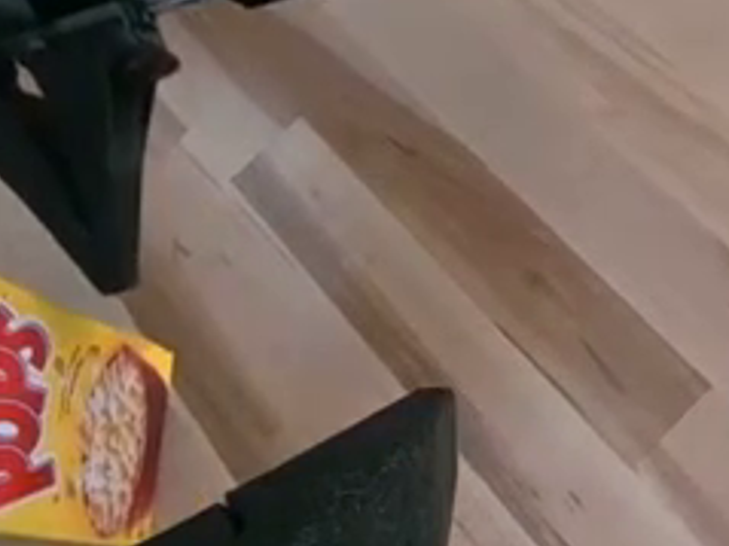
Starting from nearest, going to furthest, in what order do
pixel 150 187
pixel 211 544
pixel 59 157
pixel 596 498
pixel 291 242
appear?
pixel 211 544 < pixel 59 157 < pixel 596 498 < pixel 291 242 < pixel 150 187

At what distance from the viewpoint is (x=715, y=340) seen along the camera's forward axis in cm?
36.2

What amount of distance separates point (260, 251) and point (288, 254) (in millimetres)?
14

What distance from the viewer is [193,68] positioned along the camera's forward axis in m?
0.526

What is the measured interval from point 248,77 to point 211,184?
57 millimetres

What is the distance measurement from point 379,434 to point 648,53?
36.5 cm

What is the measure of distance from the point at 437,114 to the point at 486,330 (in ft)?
0.351

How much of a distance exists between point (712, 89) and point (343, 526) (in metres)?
0.364

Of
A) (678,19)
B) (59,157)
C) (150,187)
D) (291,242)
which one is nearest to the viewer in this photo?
(59,157)

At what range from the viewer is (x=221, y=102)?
510 mm

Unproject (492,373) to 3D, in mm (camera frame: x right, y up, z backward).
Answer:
(52, -40, -399)

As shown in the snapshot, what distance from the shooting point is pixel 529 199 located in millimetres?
418

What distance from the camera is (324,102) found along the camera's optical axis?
1.583 ft

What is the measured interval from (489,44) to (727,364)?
0.614 ft

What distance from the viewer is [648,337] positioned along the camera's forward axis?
0.375 meters

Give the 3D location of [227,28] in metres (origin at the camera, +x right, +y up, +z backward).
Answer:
(-0.066, 0.123, -0.525)

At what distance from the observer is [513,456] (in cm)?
38.4

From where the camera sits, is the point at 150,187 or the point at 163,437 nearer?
the point at 163,437

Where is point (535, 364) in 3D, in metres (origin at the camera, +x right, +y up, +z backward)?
(0.068, -0.036, -0.392)

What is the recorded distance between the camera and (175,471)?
443 millimetres

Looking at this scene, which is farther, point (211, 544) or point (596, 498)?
point (596, 498)

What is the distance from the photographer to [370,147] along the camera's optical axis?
1.516 ft
